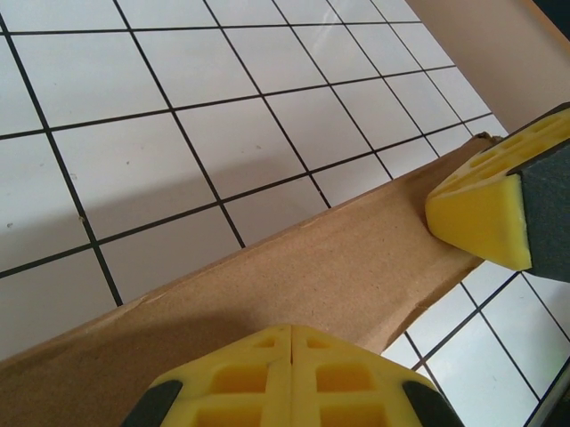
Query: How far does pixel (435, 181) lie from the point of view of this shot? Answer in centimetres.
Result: 16 centimetres.
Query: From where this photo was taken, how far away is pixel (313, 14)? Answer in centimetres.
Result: I'd estimate 48 centimetres.
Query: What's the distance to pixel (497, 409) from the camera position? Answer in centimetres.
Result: Approximately 31 centimetres.
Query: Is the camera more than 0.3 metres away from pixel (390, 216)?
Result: No
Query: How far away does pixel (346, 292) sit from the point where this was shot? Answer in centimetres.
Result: 12 centimetres from the camera.
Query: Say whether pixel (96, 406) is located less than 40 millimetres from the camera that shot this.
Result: No
